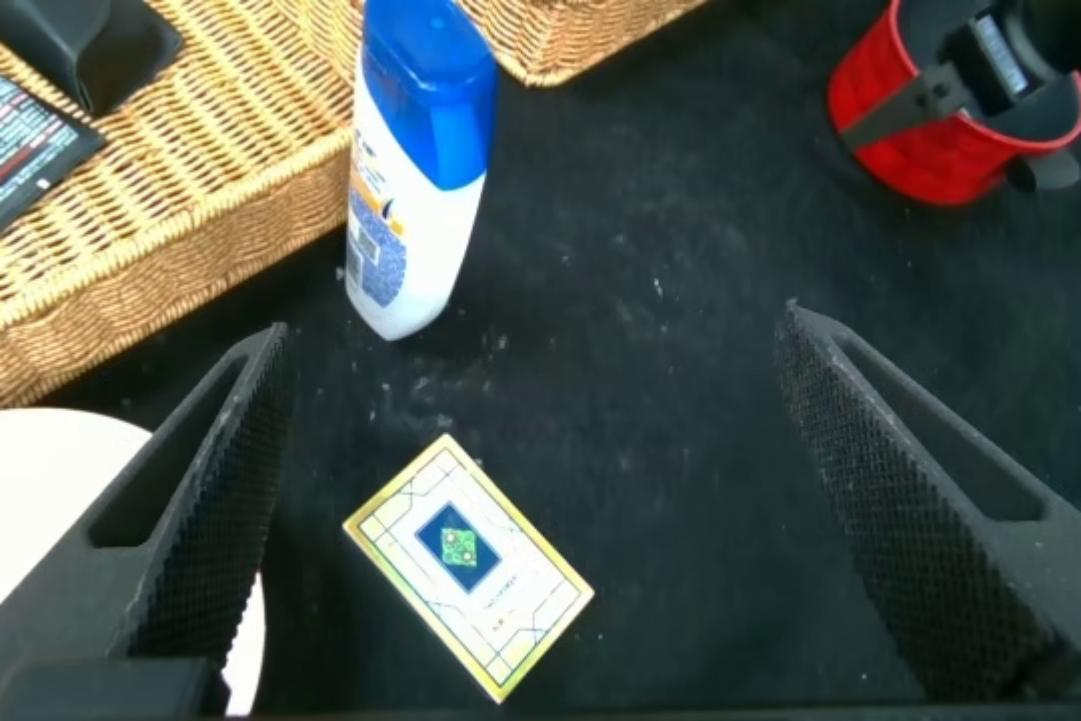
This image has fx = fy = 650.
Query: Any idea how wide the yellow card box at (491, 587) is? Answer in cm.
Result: ~6 centimeters
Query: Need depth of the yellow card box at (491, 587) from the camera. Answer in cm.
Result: ~27 centimeters
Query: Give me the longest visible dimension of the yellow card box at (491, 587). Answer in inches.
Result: ~4 inches
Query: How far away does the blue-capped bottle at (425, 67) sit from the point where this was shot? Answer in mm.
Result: ~181 millimeters
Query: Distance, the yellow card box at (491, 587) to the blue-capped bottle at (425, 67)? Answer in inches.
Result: ~8 inches
